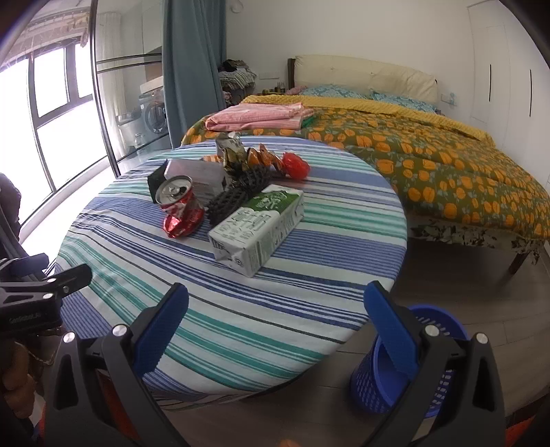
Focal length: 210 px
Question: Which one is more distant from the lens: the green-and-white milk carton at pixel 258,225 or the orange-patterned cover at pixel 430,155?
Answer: The orange-patterned cover.

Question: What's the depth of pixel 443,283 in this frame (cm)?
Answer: 64.6 cm.

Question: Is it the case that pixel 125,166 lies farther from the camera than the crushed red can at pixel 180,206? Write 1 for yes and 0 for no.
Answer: 1

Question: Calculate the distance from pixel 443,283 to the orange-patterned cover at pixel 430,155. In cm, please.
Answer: 52.4 cm.

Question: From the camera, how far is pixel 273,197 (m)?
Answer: 0.243 m.

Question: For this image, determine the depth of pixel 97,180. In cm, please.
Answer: 198.3 cm.

